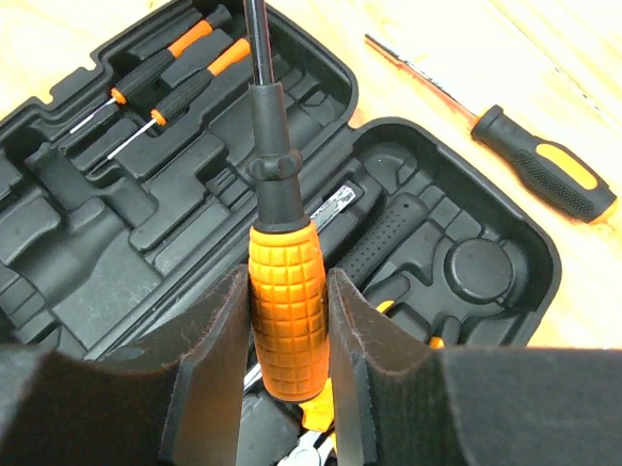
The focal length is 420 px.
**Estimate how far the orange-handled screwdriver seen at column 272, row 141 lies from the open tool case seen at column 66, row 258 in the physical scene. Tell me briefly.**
Looks like 18.0 cm.

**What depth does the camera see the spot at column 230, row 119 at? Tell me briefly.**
26.1 cm from the camera.

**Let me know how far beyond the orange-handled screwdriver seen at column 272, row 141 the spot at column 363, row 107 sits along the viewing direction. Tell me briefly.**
17.0 cm, approximately.

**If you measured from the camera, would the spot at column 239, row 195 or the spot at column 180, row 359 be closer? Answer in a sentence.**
The closer one is the spot at column 180, row 359.

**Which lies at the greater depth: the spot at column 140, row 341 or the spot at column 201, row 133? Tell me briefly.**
The spot at column 201, row 133, I'd say.

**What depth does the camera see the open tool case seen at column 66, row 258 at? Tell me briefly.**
About 23.5 cm from the camera.

